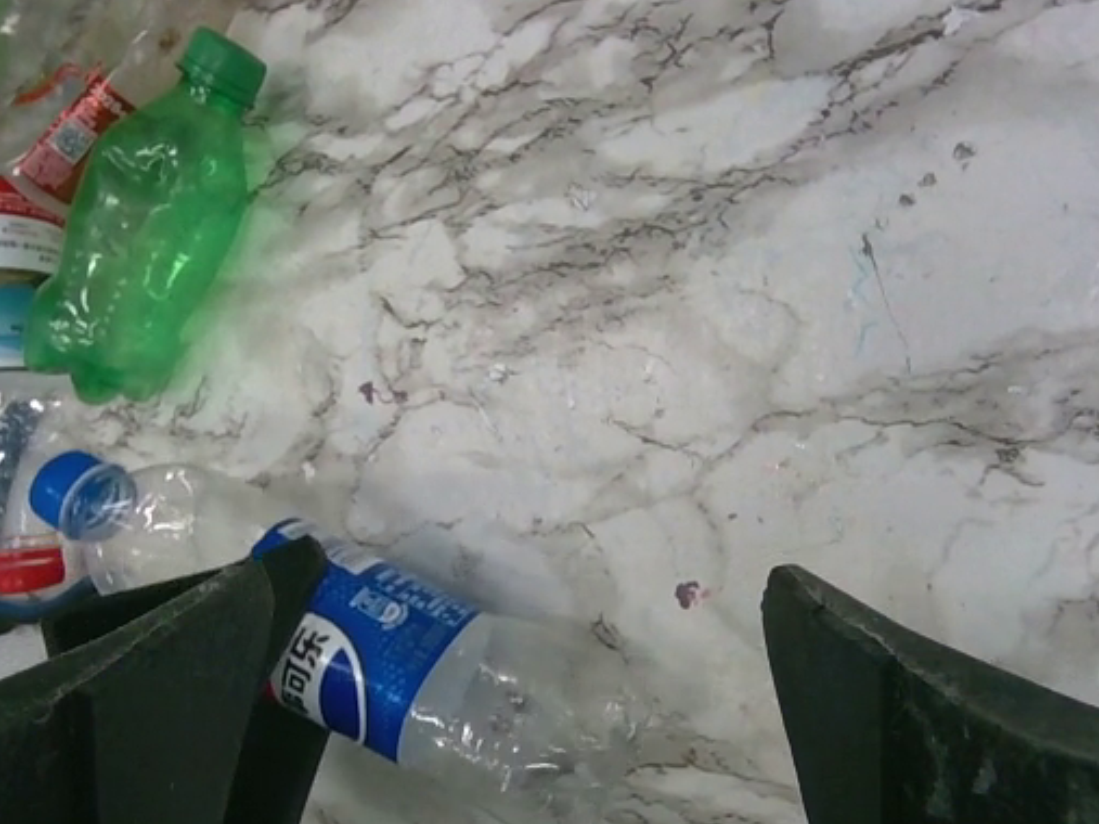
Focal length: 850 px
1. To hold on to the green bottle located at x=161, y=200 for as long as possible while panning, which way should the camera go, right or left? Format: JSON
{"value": "left"}
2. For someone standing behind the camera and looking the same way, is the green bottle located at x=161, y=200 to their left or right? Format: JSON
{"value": "left"}
